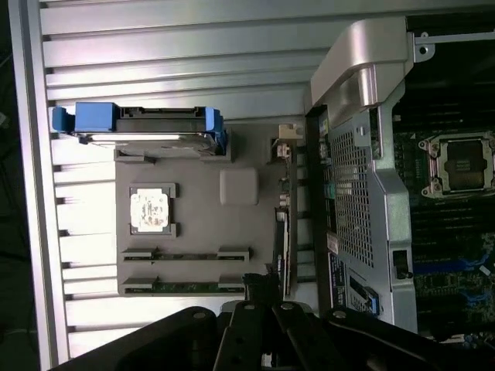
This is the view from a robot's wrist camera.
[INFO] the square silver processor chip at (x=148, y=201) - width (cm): 4
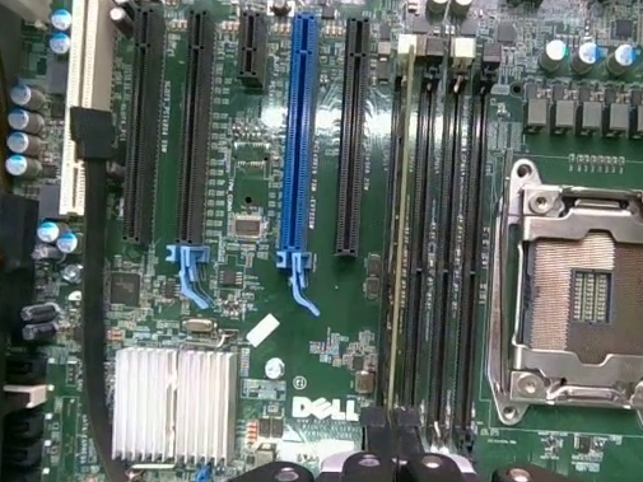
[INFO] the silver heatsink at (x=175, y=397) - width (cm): 4
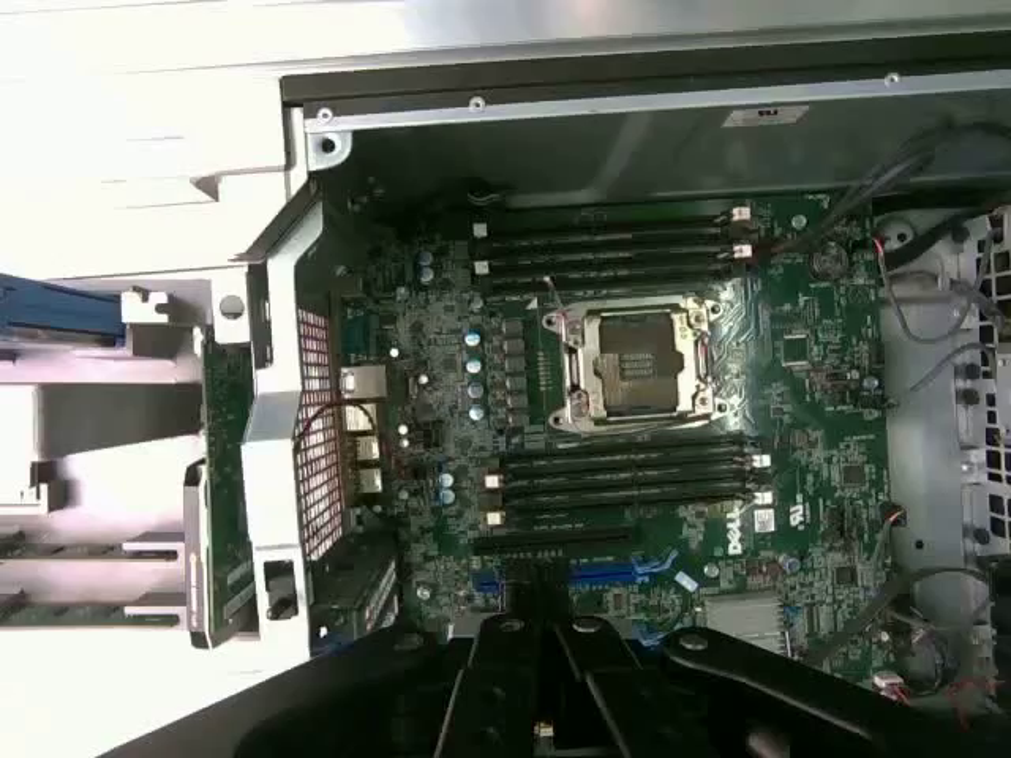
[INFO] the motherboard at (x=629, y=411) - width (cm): 30
